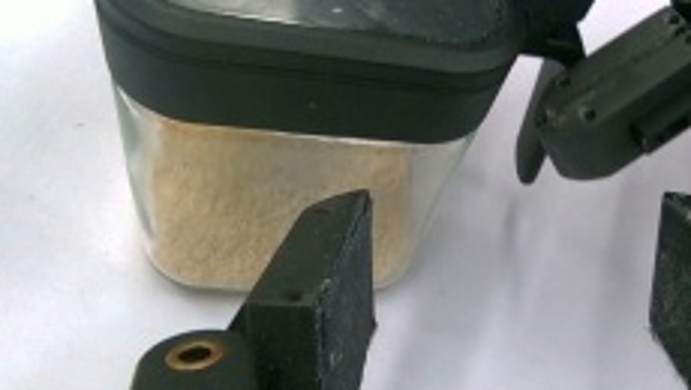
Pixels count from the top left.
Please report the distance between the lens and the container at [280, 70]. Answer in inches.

Around 4.5 inches.

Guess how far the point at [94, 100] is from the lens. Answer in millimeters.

Around 205 millimeters.

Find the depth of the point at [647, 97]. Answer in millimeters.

Around 129 millimeters.

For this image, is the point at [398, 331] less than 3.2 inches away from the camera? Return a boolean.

False

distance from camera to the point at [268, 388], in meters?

Around 0.074 meters.

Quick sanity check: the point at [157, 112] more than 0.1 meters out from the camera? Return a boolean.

True

